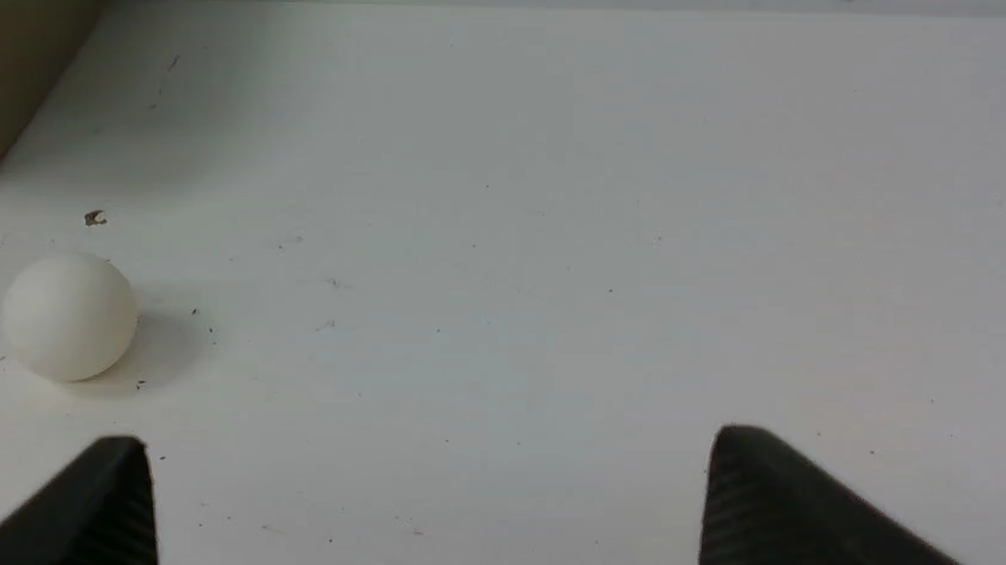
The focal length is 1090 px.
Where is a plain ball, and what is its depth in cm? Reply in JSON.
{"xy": [67, 315], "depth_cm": 33.1}
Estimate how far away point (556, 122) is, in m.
0.48
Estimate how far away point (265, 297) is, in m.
0.39
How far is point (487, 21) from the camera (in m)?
0.57
